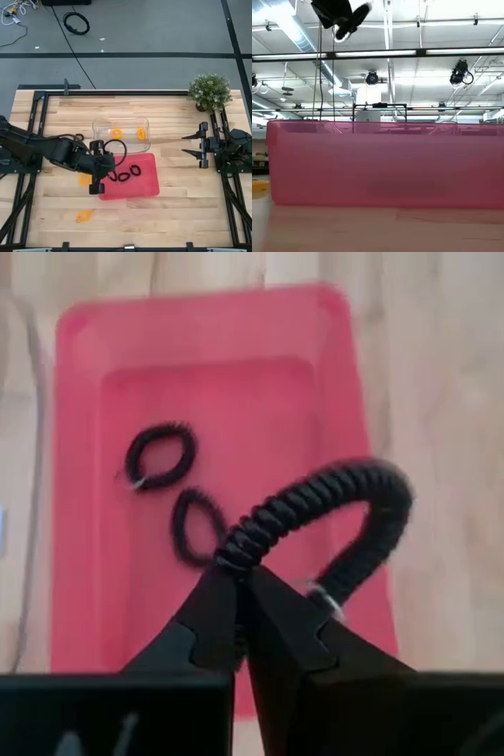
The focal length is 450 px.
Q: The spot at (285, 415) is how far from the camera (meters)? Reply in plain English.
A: 0.34 m.
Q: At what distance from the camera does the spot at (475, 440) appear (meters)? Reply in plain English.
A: 0.35 m.
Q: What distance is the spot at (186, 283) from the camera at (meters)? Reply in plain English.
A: About 0.37 m.
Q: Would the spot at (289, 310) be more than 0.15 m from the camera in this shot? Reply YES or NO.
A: YES
